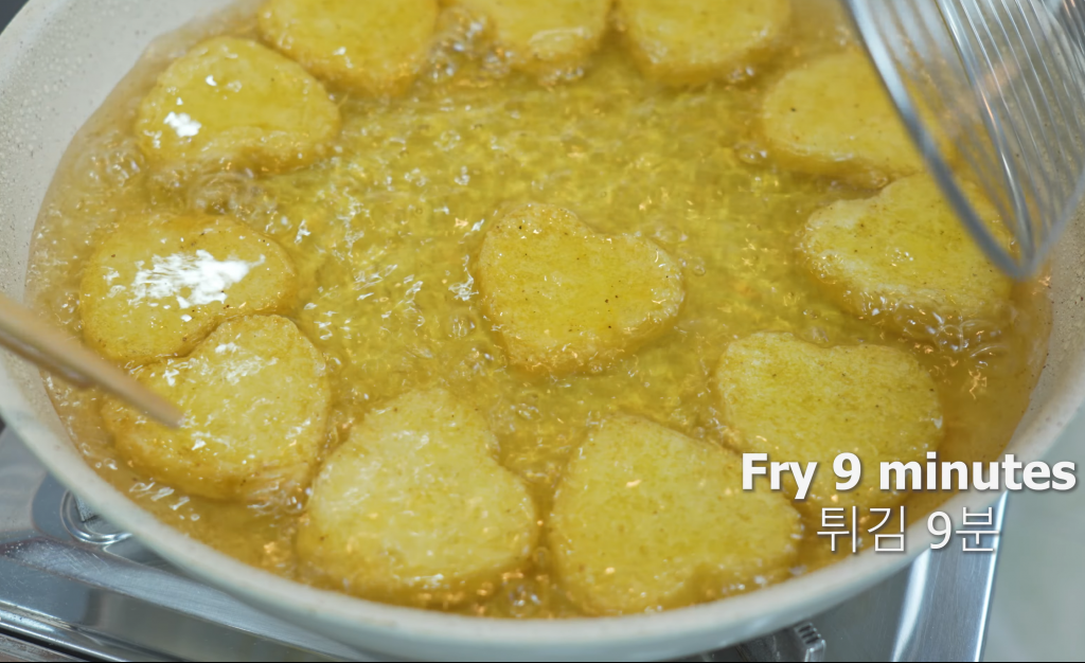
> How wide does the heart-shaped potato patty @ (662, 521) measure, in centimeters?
6.0
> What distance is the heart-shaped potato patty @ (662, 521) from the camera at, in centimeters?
34.7
